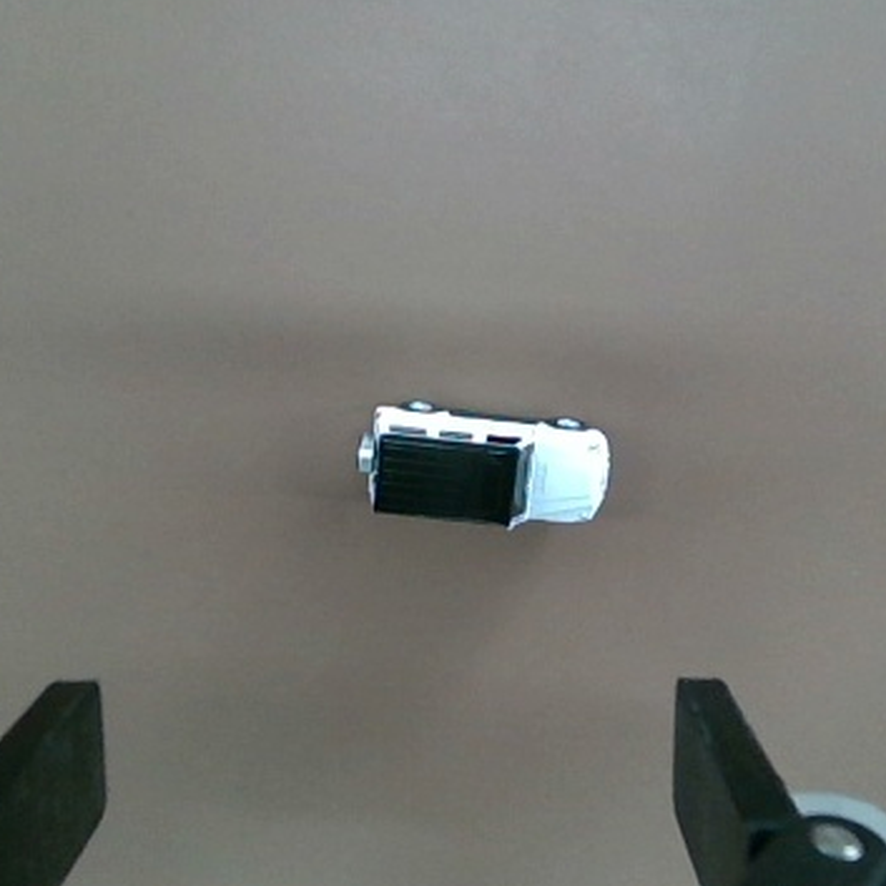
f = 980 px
Distance from the jaw tips to the jeep near (x=485, y=470) along the approach axis, in mm?
=> 325
Relative to the gripper, is the jeep near (x=485, y=470) on the left? Reply YES or NO.
=> NO
